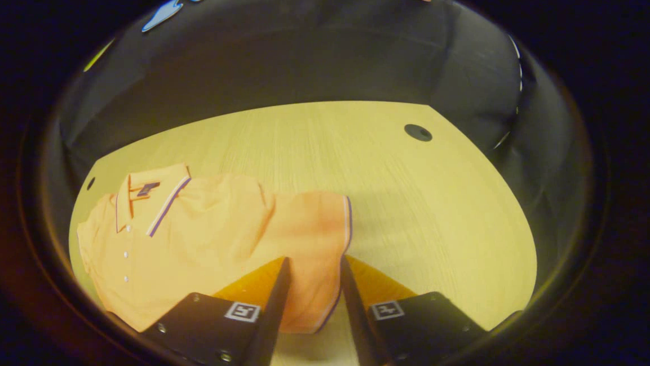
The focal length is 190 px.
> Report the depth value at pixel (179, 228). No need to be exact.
Approx. 6 inches.
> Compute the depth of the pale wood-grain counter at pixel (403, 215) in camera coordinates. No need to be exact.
Approx. 8 inches.
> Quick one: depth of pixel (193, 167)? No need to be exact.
Approx. 9 inches.
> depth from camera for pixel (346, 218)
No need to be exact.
Approx. 7 inches.
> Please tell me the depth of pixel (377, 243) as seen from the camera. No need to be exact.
Approx. 7 inches.
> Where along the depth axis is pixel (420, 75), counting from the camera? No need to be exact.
Approx. 13 inches.
